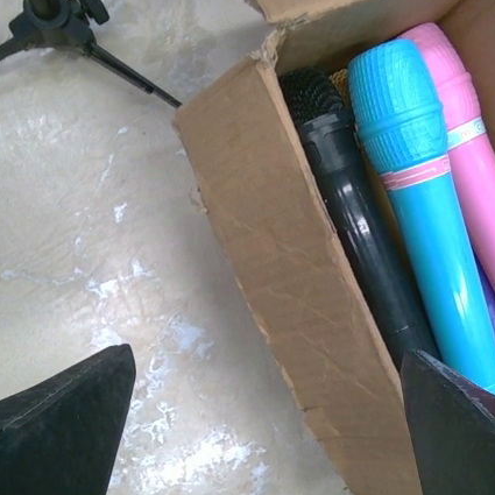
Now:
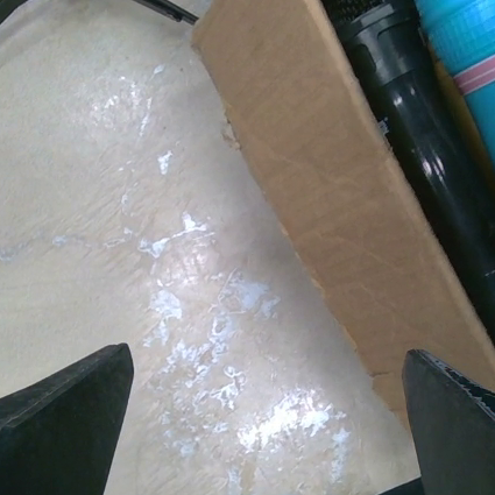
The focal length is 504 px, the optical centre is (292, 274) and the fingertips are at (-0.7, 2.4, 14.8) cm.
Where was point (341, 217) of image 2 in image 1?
[291, 278]
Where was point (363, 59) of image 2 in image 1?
[312, 153]
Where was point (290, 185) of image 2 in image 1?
[249, 248]
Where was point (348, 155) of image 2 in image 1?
[301, 231]
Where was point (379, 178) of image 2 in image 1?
[325, 252]
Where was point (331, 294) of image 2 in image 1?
[275, 339]
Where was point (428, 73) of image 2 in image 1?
[360, 169]
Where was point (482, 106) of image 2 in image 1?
[402, 203]
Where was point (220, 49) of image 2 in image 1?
[199, 133]
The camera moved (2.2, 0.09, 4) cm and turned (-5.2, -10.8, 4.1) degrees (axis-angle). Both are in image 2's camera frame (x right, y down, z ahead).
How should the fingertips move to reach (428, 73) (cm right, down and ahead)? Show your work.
In image 1: (360, 169)
Lens distortion: small
With the camera's turn undone = (360, 169) rotated by (5.2, 10.8, -4.1) degrees = (453, 106)
Shift in y = 106 − 73 = 33 px
Pixels from centre = 106 − 274 = -168 px
Depth = (focal length × move down − pixels from centre × move ahead) ÷ shift = (504 × 0.09 − (-168) × 4) ÷ 33 = (45.36 − (-672)) ÷ 33 = 717.36 ÷ 33 = 21.7 cm
Right of the camera = (x − centre x) × depth ÷ focal length = (428 − 292) × 21.7 ÷ 504 = 5.9 cm
Down from the camera = (y − centre y) × depth ÷ focal length = (73 − 274) × 21.7 ÷ 504 = -8.7 cm
From the fingertips = (right, down, depth) − fingertips = (5.9, -8.7, 21.7) − (-0.7, 2.4, 14.8) = (6.6, -11.1, 6.9) cm
Between the fingers? no
